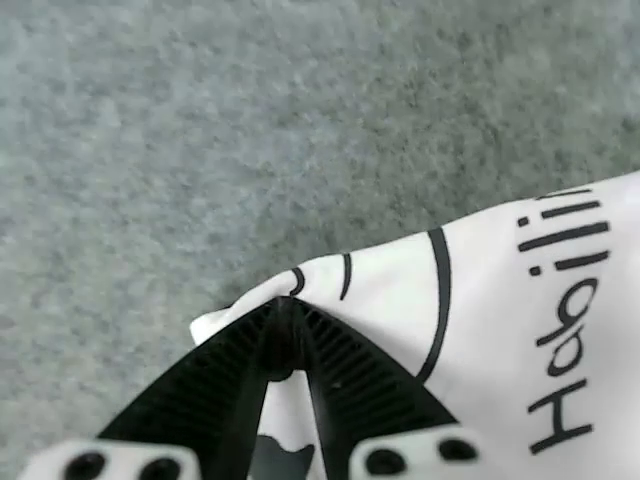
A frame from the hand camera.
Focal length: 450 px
Can you tell how far the surface at (516, 401) is from the camera?
1) 7.9 inches
2) 4.8 inches
Answer: 2)
What depth would a depth sensor at the camera report for the surface at (363, 194)?
1) 4.5 inches
2) 2.3 inches
Answer: 1)
How much distance separates the camera from the surface at (82, 389)?
1) 9.7 inches
2) 4.8 inches
3) 2.3 inches
4) 19.8 inches
Answer: 2)
